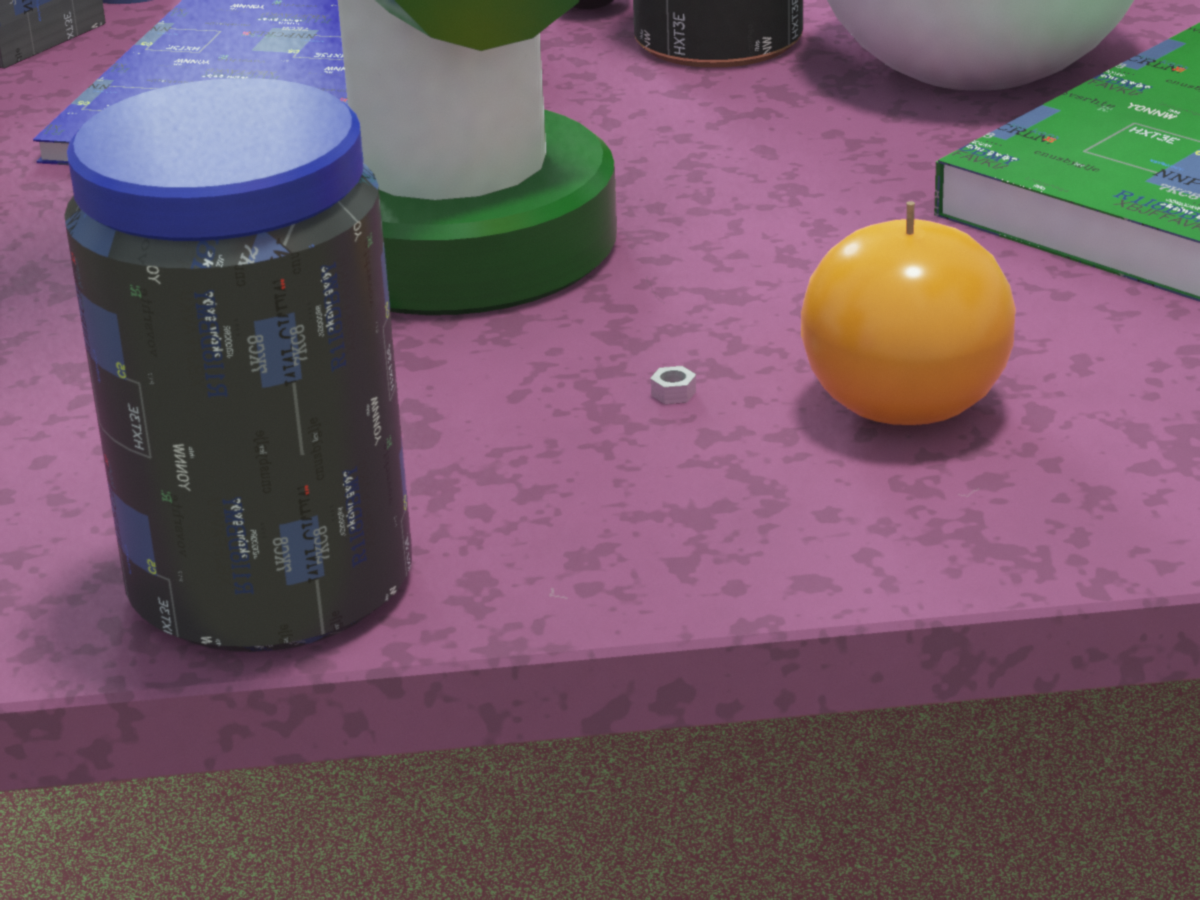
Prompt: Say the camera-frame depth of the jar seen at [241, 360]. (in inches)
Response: Roughly 25.3in from the viewpoint.

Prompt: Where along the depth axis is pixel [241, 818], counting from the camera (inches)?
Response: Somewhere near 74.1in.

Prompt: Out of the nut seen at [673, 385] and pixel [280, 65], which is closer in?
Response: Pretty sure it's the nut seen at [673, 385].

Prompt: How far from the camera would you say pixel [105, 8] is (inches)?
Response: That's 45.5in.

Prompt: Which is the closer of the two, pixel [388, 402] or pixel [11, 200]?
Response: I'd say pixel [388, 402].

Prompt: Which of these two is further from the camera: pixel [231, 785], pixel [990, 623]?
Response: Pixel [231, 785].

